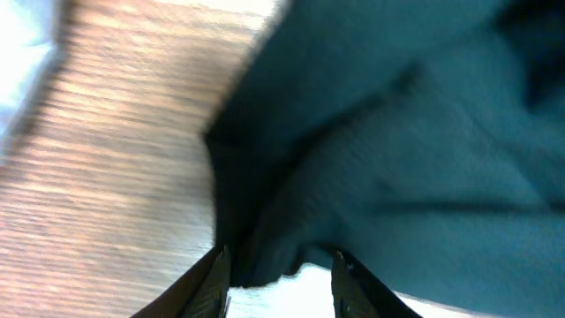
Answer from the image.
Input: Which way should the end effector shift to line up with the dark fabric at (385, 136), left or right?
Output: right
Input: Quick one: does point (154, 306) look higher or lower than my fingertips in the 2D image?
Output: lower
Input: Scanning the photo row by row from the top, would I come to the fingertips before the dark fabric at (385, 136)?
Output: no
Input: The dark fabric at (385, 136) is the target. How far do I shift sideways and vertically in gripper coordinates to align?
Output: right 41 mm, up 31 mm
